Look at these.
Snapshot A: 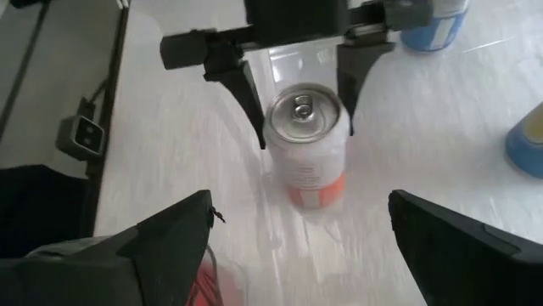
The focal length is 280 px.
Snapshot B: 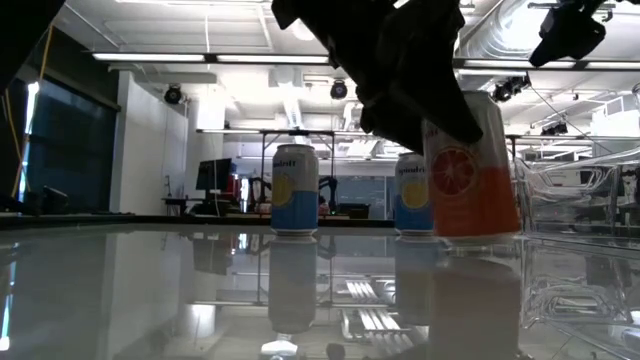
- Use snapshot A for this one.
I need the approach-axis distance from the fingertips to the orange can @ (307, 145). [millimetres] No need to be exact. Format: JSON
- {"answer_mm": 94}
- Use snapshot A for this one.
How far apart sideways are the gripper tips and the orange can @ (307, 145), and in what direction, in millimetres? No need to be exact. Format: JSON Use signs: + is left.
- {"left_mm": -13}
